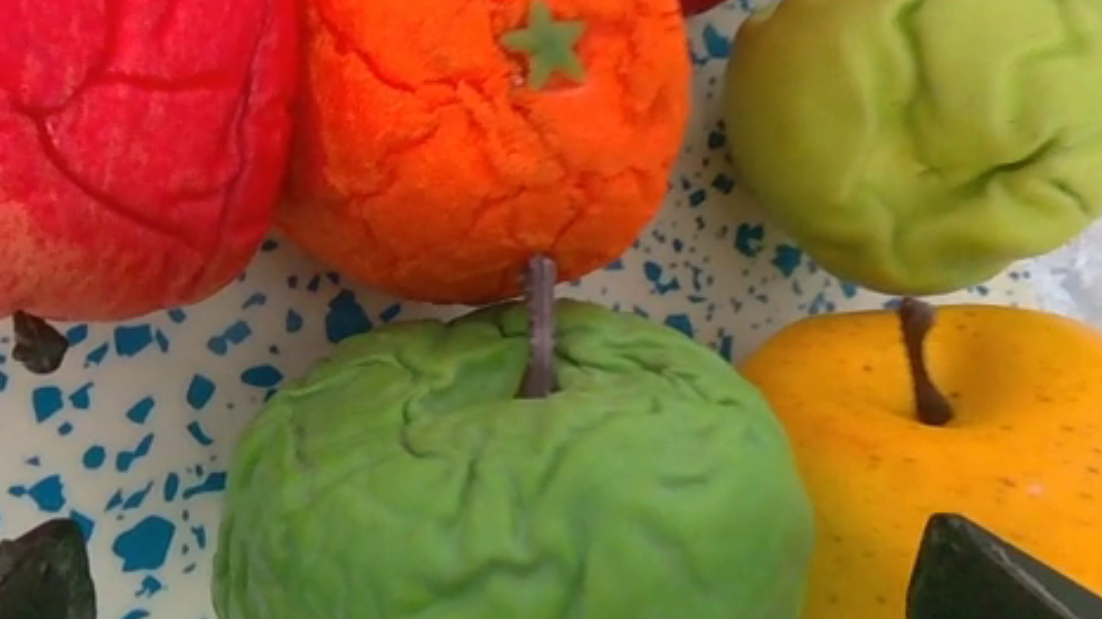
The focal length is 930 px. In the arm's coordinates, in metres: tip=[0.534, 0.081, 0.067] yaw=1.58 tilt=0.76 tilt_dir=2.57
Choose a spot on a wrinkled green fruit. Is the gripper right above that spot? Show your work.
Wrinkled green fruit: pixel (511, 466)
Going straight down, the gripper lands at: (503, 568)
Gap right in the image ≈ -0.004 m
Gap up in the image ≈ 0.011 m
Image right, in the arm's axes = (cos(yaw), sin(yaw)) = (cos(1.58), sin(1.58)) = (-0.009, 1.000)
Image up, in the arm's axes = (-sin(yaw), cos(yaw)) = (-1.000, -0.009)
Move = gap right × image right + gap up × image up = -0.004 × (-0.009, 1.000) + 0.011 × (-1.000, -0.009) = (-0.011, -0.004) m
Target = tip + move = (0.534, 0.081) + (-0.011, -0.004) = (0.523, 0.077) m
Length of the move = √((-0.011)² + (-0.004)²) = 0.012 m
Lined up (within 0.02 m)? 0.012 < 0.02, so yes
